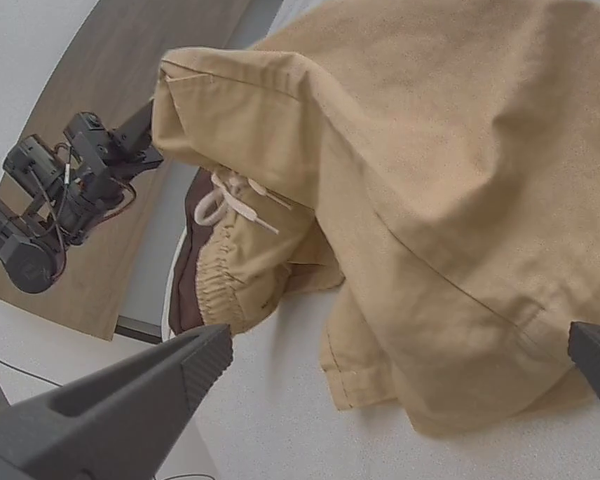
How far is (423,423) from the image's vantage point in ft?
0.54

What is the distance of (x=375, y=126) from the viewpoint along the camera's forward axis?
14.3 cm

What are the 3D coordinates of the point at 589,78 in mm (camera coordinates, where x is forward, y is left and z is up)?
(88, -97, 51)

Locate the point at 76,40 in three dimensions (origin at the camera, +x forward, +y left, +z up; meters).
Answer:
(0.845, 0.638, 0.483)

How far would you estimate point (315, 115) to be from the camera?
19.1cm

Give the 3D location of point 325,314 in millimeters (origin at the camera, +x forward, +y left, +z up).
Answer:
(286, -18, -57)

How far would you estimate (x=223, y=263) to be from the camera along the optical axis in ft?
0.93

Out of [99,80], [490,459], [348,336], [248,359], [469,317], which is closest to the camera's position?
[469,317]

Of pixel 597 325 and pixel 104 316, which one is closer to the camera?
pixel 597 325

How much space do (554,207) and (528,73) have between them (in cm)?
5.0

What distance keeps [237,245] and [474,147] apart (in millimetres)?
203

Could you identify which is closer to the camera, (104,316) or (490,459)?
(490,459)

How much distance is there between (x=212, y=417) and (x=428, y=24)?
1.568 ft

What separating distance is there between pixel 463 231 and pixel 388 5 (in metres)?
0.14

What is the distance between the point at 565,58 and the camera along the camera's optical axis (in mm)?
94

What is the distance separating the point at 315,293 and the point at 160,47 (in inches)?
36.62

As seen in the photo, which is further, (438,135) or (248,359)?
(248,359)

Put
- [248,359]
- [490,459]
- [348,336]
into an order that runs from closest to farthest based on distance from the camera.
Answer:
[490,459] → [348,336] → [248,359]

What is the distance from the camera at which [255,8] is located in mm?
1025

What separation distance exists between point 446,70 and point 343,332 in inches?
5.93

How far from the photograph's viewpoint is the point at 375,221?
0.14 meters

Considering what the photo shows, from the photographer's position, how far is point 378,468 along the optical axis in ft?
0.64

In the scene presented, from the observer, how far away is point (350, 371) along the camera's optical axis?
0.669 feet
